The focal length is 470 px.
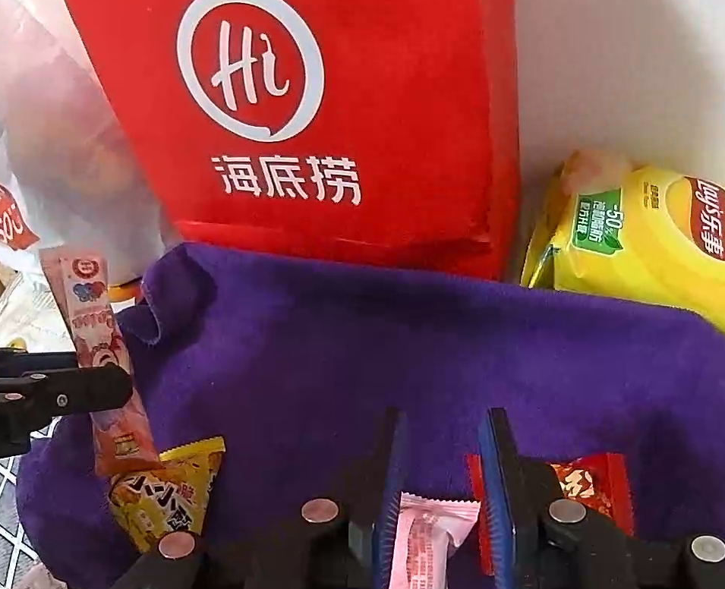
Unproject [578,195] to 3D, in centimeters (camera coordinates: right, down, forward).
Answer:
(12.1, -5.7, 24.1)

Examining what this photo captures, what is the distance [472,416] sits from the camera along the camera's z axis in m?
0.216

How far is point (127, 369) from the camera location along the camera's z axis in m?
0.196

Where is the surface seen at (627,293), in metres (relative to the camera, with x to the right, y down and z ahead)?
(0.135, -0.001, 0.212)

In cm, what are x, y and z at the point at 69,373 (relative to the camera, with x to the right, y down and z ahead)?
(-12.1, 3.0, 16.2)

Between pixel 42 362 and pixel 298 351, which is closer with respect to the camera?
pixel 42 362

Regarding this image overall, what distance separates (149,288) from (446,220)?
0.646 ft

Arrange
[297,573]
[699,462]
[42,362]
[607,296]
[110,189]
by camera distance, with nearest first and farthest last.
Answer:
1. [297,573]
2. [699,462]
3. [42,362]
4. [607,296]
5. [110,189]

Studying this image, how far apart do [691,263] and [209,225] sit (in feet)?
0.964

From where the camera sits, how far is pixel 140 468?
187 millimetres

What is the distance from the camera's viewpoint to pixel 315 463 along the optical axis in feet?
0.727

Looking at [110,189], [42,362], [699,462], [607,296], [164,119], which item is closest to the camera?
[699,462]

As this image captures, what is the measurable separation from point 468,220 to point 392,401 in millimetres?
98

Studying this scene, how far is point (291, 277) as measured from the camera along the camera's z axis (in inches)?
11.04

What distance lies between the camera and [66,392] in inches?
6.19

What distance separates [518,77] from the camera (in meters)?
0.256

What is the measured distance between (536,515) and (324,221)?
202mm

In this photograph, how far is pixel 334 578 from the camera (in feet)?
0.230

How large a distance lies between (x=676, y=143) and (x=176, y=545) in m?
0.324

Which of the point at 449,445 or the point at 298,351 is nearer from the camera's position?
the point at 449,445

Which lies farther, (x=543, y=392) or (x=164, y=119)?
(x=164, y=119)

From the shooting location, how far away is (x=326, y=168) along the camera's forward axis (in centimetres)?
22.3

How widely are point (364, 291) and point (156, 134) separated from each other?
0.517ft
